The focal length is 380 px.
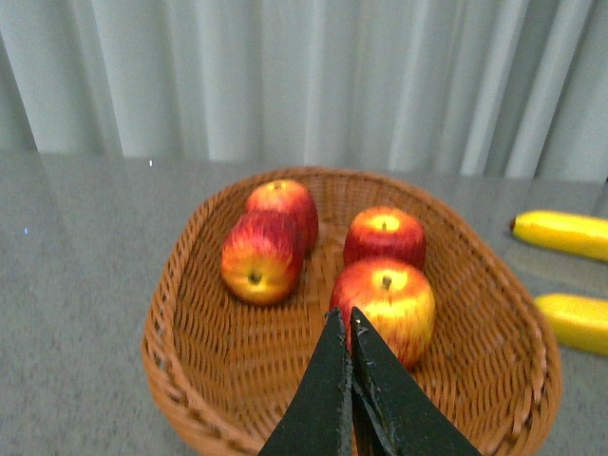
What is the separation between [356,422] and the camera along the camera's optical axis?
0.261 ft

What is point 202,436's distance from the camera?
0.15 m

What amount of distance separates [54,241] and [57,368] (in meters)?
0.19

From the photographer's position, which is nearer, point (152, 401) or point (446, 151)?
point (152, 401)

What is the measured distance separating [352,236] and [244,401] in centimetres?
14.8

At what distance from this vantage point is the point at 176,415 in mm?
161

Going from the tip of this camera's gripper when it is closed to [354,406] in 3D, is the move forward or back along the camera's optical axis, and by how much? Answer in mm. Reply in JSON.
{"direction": "back", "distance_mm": 22}

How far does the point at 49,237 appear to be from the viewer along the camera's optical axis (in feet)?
1.34

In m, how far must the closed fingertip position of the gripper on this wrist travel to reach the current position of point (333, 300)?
0.14

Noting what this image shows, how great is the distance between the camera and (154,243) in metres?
0.40

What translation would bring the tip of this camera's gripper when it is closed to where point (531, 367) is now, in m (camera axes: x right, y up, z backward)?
(0.110, -0.049, -0.095)

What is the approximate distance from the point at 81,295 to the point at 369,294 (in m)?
0.25

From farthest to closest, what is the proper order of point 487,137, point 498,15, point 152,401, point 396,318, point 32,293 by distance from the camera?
point 487,137, point 498,15, point 32,293, point 152,401, point 396,318

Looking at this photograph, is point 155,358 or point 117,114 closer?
point 155,358

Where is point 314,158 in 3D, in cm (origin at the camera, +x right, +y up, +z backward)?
(1.8, 12.4, -62.2)

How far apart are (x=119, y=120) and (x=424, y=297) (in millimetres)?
570

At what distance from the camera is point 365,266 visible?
250 mm

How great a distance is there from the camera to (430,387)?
242 mm

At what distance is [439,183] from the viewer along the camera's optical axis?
0.58 meters

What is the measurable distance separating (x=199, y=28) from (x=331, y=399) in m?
0.59

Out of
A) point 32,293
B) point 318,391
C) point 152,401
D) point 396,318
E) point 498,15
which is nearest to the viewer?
point 318,391

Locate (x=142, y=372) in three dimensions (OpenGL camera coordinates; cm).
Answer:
(-11.2, -9.6, -26.0)

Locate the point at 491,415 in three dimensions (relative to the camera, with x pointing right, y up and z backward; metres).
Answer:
(0.097, -0.094, -0.193)

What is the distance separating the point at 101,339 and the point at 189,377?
13.7cm

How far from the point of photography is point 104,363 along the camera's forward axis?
0.871 ft

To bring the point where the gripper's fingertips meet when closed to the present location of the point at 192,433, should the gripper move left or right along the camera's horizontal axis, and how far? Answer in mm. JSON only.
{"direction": "left", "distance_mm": 55}

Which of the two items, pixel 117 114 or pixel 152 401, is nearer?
pixel 152 401
